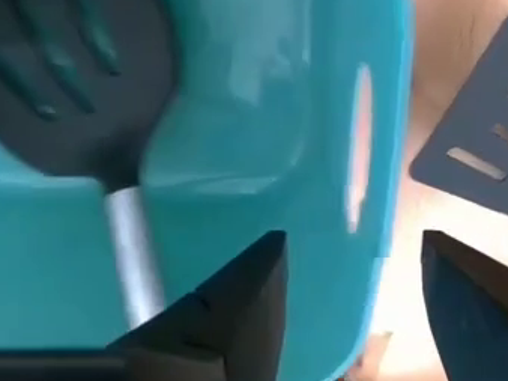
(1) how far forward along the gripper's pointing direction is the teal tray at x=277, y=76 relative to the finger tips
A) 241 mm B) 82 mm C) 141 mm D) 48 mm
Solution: C) 141 mm
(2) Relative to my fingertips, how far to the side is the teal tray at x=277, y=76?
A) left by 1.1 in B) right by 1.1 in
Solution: A) left by 1.1 in
